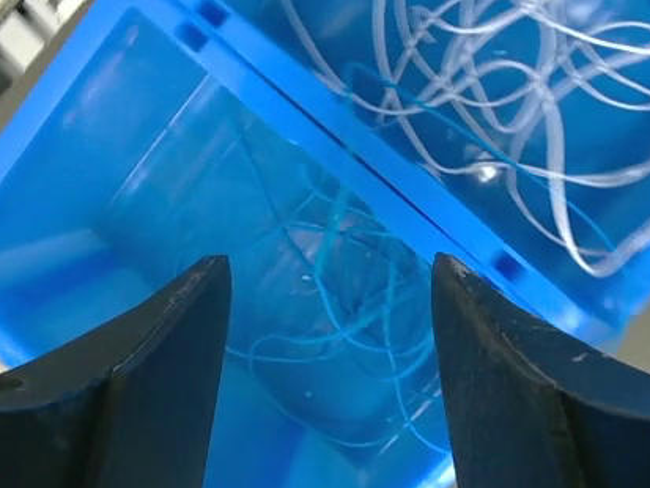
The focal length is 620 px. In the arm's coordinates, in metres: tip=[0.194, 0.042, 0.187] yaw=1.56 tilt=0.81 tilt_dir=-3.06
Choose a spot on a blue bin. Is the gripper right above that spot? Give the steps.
Blue bin: at (151, 156)
Going straight down, the gripper lands at: (364, 204)
Offset right in the image ≈ -0.116 m
Offset up in the image ≈ 0.027 m
Image right, in the arm's axes = (cos(yaw), sin(yaw)) = (cos(1.56), sin(1.56)) = (0.011, 1.000)
Image up, in the arm's axes = (-sin(yaw), cos(yaw)) = (-1.000, 0.011)
Move = offset right * image right + offset up * image up = -0.116 * (0.011, 1.000) + 0.027 * (-1.000, 0.011) = (-0.028, -0.116) m
Target = tip + move = (0.194, 0.042) + (-0.028, -0.116) = (0.166, -0.074) m
Length of the move = sqrt((-0.028)^2 + (-0.116)^2) = 0.119 m
Lined up (within 0.02 m)? 0.119 >= 0.02, so no
